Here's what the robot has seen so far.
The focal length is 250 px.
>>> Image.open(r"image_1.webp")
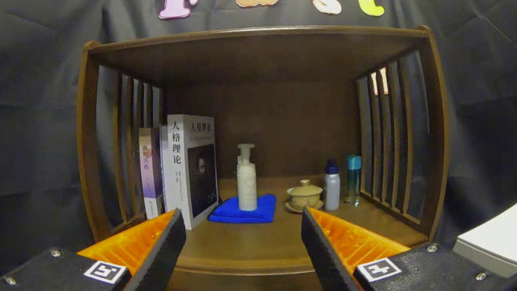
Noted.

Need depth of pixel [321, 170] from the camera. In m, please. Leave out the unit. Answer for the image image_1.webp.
0.645

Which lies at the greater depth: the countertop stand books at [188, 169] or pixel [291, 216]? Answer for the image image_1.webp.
pixel [291, 216]

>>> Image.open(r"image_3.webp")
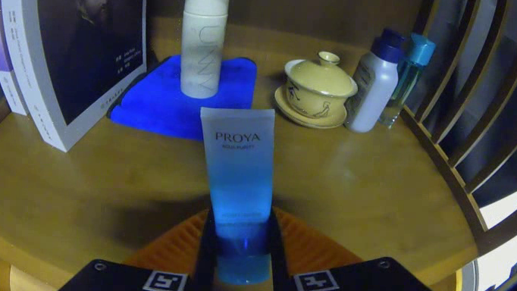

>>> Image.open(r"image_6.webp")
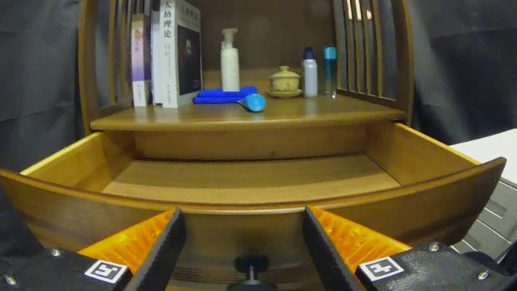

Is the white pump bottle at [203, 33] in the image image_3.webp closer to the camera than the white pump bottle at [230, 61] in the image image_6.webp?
Yep.

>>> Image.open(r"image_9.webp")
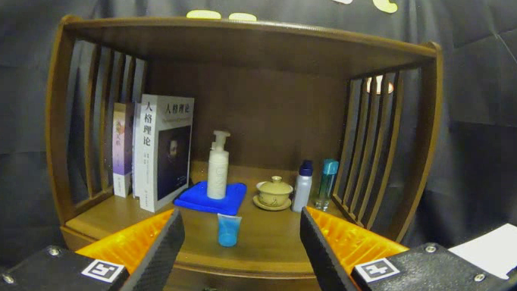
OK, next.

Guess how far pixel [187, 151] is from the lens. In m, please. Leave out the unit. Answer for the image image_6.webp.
0.457

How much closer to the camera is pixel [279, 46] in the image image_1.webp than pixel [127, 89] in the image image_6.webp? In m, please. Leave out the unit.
0.133

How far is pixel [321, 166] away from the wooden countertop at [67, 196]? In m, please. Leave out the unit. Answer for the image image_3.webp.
0.219

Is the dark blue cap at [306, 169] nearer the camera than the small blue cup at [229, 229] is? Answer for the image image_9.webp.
Nope.

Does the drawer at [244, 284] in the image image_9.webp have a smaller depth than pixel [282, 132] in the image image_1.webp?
Yep.

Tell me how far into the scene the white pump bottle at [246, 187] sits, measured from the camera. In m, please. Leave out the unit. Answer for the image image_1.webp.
0.536

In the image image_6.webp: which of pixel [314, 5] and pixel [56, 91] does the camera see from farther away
pixel [56, 91]

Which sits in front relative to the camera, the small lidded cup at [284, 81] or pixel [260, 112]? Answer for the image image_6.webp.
pixel [260, 112]

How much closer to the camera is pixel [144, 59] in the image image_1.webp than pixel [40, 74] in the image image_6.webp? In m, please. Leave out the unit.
0.264

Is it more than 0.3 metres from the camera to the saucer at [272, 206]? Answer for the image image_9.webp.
Yep.

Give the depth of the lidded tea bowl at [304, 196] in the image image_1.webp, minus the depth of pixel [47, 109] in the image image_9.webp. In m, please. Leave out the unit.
0.265

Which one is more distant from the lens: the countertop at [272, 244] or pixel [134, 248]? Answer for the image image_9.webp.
countertop at [272, 244]

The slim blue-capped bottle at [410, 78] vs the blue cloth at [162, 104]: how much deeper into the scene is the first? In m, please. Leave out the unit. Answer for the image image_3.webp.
0.037

